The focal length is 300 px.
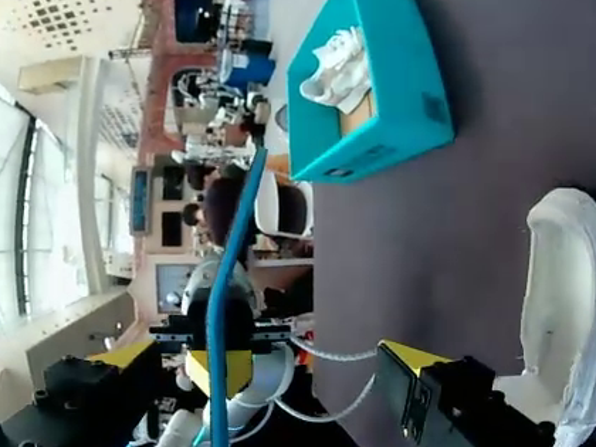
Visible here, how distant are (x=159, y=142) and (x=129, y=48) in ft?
7.480

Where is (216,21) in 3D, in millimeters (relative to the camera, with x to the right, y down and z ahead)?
(-1619, -4347, 5165)

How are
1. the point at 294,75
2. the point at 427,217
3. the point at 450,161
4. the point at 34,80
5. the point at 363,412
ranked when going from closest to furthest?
the point at 450,161, the point at 427,217, the point at 363,412, the point at 294,75, the point at 34,80

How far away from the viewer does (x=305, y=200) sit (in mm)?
2069

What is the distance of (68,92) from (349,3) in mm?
7524

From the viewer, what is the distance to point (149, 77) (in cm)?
540.4

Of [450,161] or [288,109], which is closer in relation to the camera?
[450,161]

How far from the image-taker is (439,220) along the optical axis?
1.395 feet

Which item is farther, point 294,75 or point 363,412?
point 294,75

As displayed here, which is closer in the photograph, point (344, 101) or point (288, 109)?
point (344, 101)

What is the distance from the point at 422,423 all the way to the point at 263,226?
165.1cm

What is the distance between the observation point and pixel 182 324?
0.875 ft

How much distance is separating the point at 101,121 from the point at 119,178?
1514 millimetres

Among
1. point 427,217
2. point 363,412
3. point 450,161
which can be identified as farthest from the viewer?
point 363,412

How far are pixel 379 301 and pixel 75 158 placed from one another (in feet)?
23.431

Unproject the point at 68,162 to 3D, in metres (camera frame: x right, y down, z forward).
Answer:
(-5.319, -1.524, 5.401)

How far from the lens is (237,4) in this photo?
195.31 inches

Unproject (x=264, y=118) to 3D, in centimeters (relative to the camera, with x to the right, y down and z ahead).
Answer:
(-51.8, -171.7, 464.5)

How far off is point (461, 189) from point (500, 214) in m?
0.077

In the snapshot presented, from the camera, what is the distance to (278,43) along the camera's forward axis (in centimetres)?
385.7

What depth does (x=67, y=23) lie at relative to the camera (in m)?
3.932

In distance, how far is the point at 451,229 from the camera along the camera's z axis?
15.67 inches

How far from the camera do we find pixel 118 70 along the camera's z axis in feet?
16.920
